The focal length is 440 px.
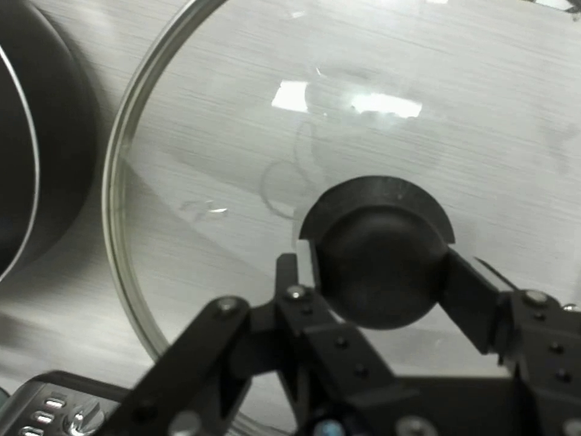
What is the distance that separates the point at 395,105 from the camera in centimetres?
33.7

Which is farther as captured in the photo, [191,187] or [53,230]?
[191,187]

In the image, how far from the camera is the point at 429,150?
1.134 feet

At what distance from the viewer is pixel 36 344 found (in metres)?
0.430

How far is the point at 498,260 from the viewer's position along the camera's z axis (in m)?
0.369

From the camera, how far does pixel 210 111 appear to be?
349 millimetres

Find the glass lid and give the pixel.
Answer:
[232,151]

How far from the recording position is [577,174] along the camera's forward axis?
0.343 m

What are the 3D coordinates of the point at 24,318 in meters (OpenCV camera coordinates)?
(-0.251, 0.095, 0.422)

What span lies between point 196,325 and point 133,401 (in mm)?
26

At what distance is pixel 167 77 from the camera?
1.131 feet

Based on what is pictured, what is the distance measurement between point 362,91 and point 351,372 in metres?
0.281

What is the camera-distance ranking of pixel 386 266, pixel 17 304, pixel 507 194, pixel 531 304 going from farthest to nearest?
pixel 17 304, pixel 507 194, pixel 386 266, pixel 531 304

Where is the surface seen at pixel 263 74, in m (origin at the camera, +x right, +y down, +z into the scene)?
(-0.020, -0.109, 0.338)

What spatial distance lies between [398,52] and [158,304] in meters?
0.295

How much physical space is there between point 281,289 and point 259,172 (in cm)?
24.0

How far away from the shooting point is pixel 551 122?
1.091 ft

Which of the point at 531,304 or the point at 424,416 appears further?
the point at 531,304
